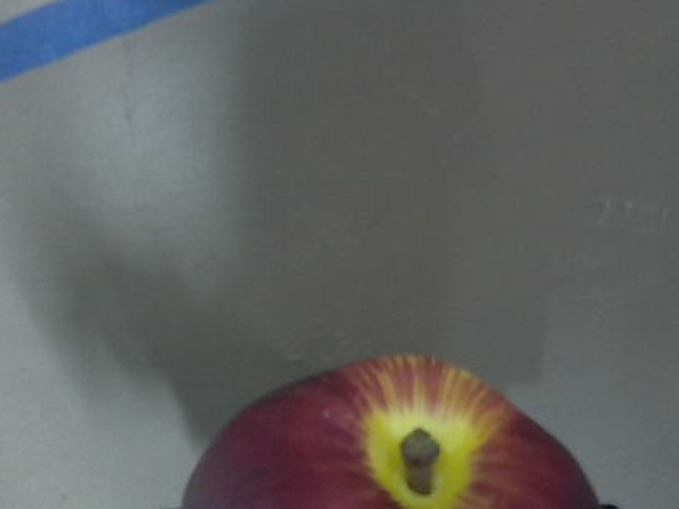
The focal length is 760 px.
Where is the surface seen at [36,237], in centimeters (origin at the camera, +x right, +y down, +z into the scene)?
(-6.4, -0.4, 15.8)

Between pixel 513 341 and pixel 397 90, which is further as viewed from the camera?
pixel 513 341

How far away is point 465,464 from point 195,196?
0.249ft

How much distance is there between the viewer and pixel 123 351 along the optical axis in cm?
16.8

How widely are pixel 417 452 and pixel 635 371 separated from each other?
0.070 metres

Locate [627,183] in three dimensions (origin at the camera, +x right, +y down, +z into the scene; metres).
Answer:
(0.061, -0.015, 0.162)

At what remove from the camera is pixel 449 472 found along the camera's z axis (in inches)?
5.23

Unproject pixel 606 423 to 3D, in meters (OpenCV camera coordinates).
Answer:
(0.064, 0.040, 0.182)

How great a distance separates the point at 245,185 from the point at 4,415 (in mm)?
78

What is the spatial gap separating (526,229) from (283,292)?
0.179 ft

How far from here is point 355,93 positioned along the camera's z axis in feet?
0.500

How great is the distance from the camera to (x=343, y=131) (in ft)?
0.508

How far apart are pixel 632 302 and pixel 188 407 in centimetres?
10.4

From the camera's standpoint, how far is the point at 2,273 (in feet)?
0.526

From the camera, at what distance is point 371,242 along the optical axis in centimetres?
16.3

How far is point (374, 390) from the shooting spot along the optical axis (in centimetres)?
14.4

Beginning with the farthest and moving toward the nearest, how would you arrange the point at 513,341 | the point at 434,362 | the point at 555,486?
the point at 513,341 > the point at 434,362 > the point at 555,486

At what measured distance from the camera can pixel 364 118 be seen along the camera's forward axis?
0.154 meters

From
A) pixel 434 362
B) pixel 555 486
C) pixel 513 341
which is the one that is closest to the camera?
pixel 555 486

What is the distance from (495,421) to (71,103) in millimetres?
103

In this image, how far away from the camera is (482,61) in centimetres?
15.2

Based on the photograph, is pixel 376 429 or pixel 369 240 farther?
pixel 369 240
